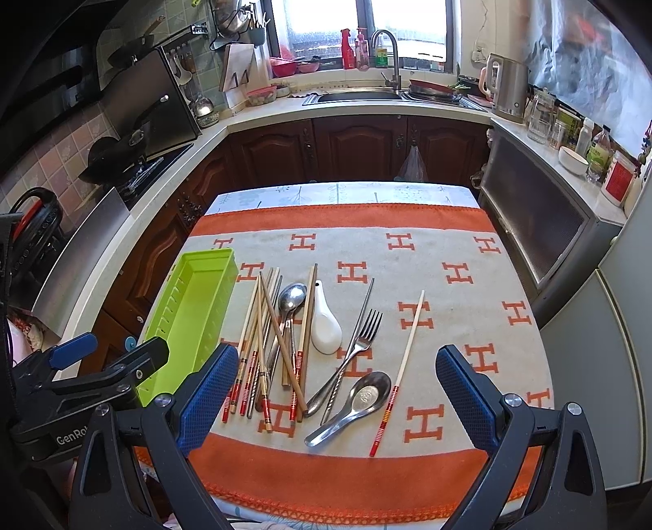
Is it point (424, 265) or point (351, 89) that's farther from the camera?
point (351, 89)
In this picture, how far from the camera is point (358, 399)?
0.28 meters
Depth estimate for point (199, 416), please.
0.07 meters
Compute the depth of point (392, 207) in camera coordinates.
0.50 meters
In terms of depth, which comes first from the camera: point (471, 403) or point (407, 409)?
point (471, 403)
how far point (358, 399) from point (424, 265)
0.24 meters
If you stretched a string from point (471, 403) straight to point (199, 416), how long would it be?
0.10 meters
